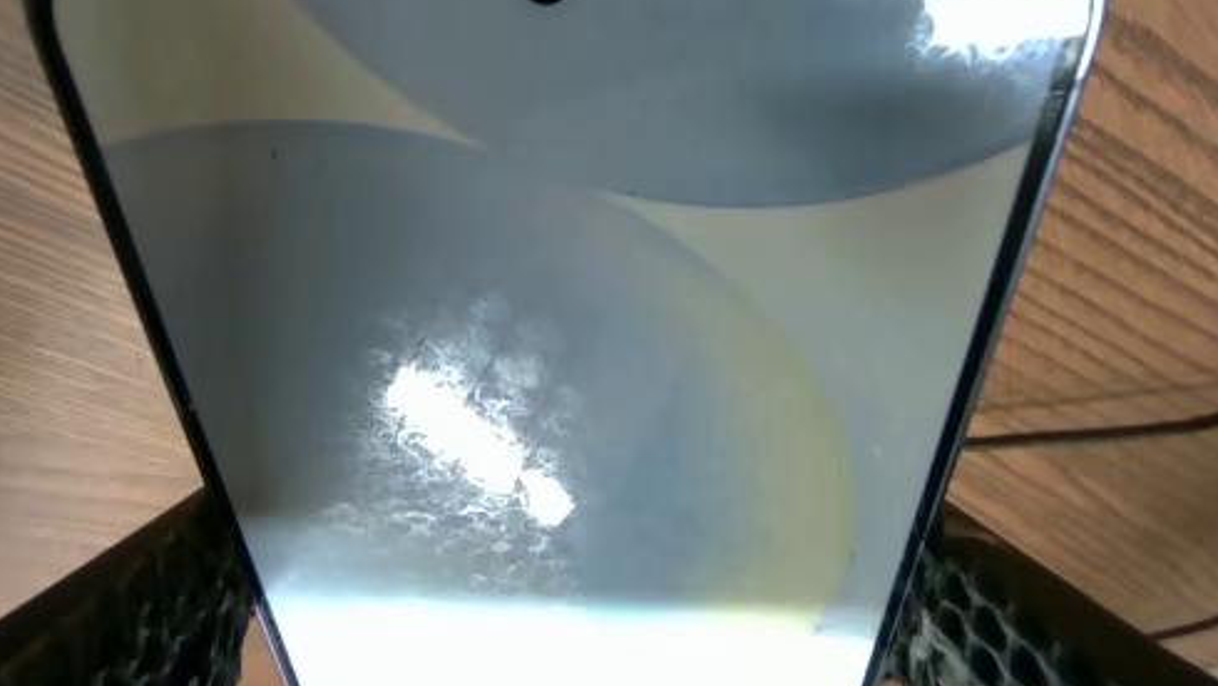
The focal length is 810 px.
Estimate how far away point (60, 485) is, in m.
0.251
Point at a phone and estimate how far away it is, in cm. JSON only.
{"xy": [567, 160], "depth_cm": 6.2}
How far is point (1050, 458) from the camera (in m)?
0.288
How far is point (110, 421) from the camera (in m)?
0.230
